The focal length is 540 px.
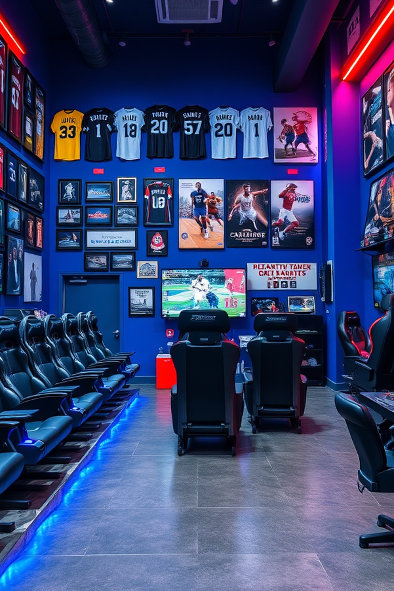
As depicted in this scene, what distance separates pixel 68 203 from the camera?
33.3ft

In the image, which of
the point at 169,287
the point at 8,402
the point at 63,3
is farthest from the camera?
the point at 169,287

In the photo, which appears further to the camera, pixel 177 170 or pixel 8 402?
pixel 177 170

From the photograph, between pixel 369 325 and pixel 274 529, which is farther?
pixel 369 325

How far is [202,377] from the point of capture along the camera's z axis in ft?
16.3

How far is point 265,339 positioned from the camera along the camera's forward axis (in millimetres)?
5870

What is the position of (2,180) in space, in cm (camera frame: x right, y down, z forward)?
(-271, -161, 751)

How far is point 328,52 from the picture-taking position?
923 centimetres

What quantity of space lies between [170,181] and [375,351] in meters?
6.44

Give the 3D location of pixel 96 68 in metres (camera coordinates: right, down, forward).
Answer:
(-1.94, -4.37, 10.30)

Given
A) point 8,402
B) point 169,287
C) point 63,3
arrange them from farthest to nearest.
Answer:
point 169,287, point 63,3, point 8,402

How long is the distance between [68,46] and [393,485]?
395 inches

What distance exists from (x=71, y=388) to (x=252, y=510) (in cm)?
186

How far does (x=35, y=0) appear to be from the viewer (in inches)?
354

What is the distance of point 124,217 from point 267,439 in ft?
18.7

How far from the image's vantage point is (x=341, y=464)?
15.5 feet

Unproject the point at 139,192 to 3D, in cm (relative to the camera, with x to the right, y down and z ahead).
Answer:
(-107, -193, 1012)

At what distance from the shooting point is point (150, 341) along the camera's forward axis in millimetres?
10104

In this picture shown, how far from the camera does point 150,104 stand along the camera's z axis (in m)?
10.3

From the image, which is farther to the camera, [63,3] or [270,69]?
[270,69]

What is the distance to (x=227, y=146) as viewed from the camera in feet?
33.2

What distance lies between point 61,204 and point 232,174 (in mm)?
3258

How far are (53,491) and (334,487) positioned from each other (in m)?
2.03
